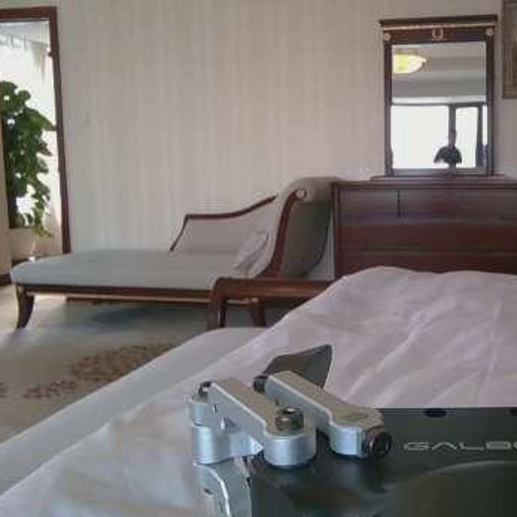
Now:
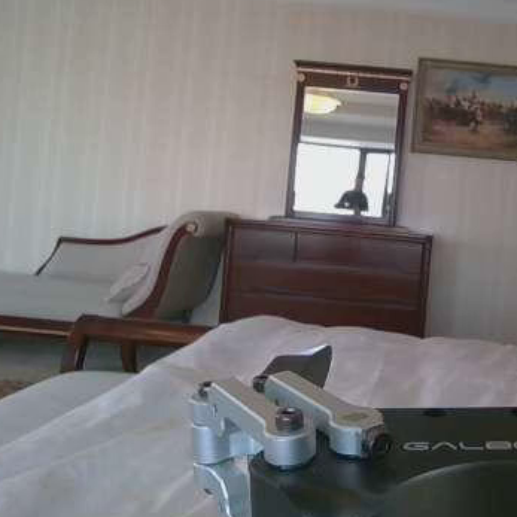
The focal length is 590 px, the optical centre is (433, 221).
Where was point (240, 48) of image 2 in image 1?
[326, 16]
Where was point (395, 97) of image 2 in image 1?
[482, 45]
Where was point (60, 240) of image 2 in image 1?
[187, 217]
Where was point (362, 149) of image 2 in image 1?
[451, 105]
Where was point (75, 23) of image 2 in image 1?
[175, 13]
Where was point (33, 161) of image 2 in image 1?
[156, 148]
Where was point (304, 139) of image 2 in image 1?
[396, 100]
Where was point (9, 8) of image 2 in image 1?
[119, 8]
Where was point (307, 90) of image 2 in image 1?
[394, 49]
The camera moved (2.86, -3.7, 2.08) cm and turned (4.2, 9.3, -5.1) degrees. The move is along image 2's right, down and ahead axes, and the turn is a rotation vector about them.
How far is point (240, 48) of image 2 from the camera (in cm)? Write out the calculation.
Match in image 1: (326, 16)
Lens distortion: small
Without the rotation = (326, 16) rotated by (-4.2, -9.3, 5.1) degrees = (245, 43)
Parallax in x = 245 - 240 = 5 px, too small to triangulate
Estimated depth: about 360.5 cm
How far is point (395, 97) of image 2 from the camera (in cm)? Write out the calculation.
Match in image 1: (482, 45)
Lens distortion: small
Without the rotation = (482, 45) rotated by (-4.2, -9.3, 5.1) degrees = (399, 92)
Parallax in y = 92 - 97 = -5 px, too small to triangulate
Estimated depth: about 361.0 cm
